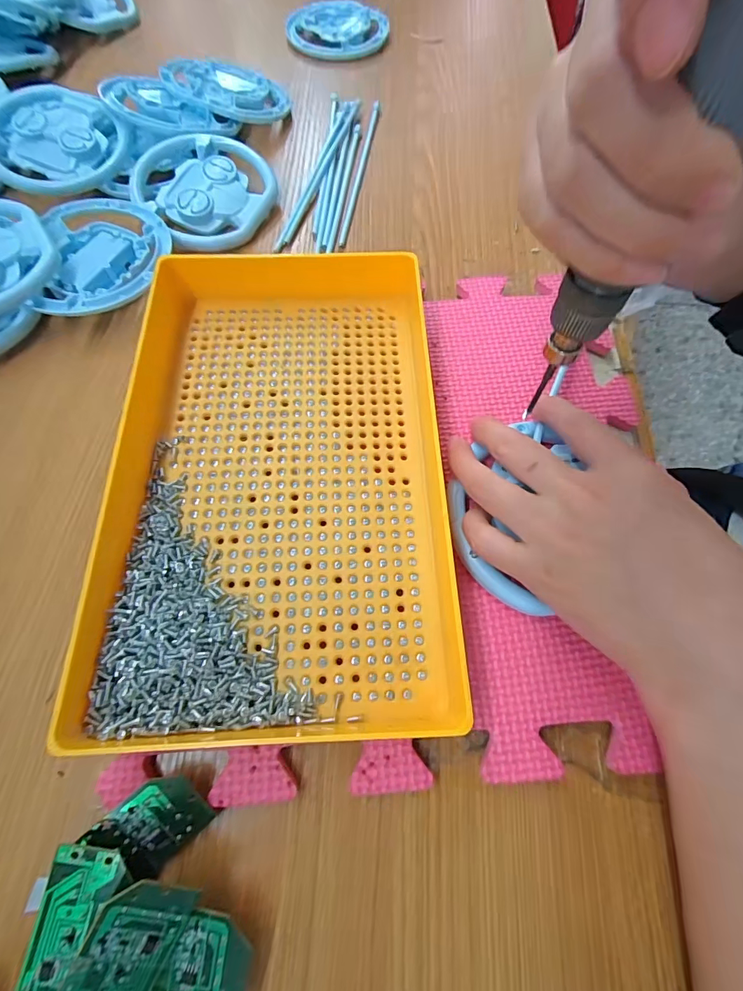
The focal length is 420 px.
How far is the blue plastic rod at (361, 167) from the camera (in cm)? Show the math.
Endpoints: (379, 102), (339, 249)
True span ≈ 12.6 cm
Span in the image = sqrt((379 - 339)^2 + (249 - 102)^2) = 152 px
Distance = focal length * true span / span in the image = 420 * 12.6 / 152 = 34.8 cm
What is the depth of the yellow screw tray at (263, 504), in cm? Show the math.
Endpoints: (260, 257), (260, 745)
True span ≈ 24.6 cm
Span in the image = 745 - 257 = 488 px
Distance = focal length * true span / span in the image = 420 * 24.6 / 488 = 21.2 cm
